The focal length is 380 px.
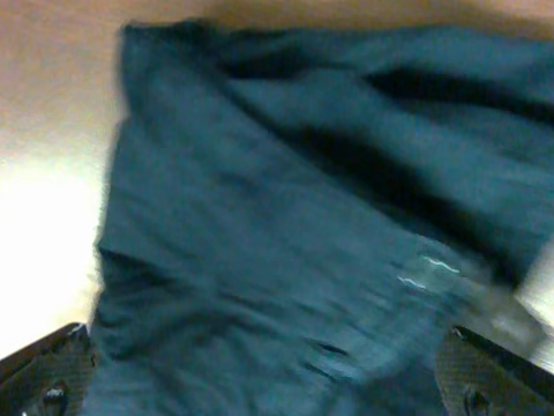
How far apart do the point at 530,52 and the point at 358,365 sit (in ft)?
0.61

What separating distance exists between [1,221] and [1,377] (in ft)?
0.92

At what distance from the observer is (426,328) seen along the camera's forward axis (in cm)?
21.2

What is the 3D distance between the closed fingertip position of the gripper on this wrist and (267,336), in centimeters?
14.8

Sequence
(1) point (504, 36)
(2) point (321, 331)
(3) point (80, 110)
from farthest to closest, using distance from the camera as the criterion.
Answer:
(3) point (80, 110) → (2) point (321, 331) → (1) point (504, 36)

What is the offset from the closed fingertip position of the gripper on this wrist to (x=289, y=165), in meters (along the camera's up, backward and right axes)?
(0.057, -0.103, 0.010)

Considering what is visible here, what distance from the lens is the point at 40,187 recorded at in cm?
26.8

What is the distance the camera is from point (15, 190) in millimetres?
274

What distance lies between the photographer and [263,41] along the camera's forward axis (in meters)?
0.20

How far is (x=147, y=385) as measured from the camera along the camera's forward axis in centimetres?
24.0

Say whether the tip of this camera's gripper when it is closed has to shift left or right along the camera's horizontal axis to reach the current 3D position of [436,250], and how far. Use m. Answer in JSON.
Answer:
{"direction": "right", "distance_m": 0.085}

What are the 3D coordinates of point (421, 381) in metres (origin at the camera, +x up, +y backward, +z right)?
(-0.104, -0.227, 0.087)

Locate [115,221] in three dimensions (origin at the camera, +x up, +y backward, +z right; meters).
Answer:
(-0.008, -0.232, -0.102)

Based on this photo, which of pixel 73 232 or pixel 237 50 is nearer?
pixel 237 50

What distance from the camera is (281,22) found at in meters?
0.20

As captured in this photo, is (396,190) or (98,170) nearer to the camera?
(396,190)

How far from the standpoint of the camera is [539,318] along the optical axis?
8.35 inches

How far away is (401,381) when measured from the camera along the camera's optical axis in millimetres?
229

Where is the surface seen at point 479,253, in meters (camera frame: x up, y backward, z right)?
(-0.025, -0.204, 0.109)

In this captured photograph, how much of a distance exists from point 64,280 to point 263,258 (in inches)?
6.87

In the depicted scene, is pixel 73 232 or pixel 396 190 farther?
pixel 73 232

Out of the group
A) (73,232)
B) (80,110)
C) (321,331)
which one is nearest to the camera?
(321,331)

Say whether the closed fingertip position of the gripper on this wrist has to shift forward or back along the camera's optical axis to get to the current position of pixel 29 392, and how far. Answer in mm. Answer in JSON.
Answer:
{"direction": "back", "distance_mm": 26}

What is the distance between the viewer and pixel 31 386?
0.227ft

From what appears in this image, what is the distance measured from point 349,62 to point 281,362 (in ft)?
0.59

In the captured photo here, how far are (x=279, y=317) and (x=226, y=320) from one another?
35 millimetres

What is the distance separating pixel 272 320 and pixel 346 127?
12.3 centimetres
